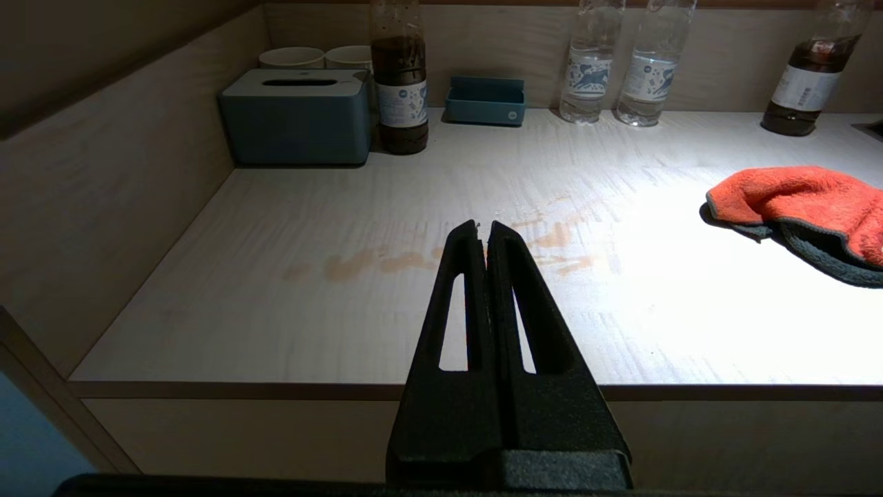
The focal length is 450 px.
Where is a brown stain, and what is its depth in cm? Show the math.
Location: (341, 268)
Edges: (324, 271), (374, 261)
Size in pixels = √((374 − 324)² + (271 − 261)²) = 51 px
Real size ≈ 4.6 cm
Distance from the camera = focal length × real size ÷ size in pixels = 450 × 4.6 ÷ 51 = 40.6 cm
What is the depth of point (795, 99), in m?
0.628
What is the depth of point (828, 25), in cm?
58.2
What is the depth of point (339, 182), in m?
0.526
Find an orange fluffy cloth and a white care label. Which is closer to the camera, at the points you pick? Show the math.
Orange fluffy cloth: pixel (808, 206), depth ≈ 42.8 cm
White care label: pixel (400, 99), depth ≈ 53.5 cm
Comparison: 42.8 < 53.5
Closer: orange fluffy cloth
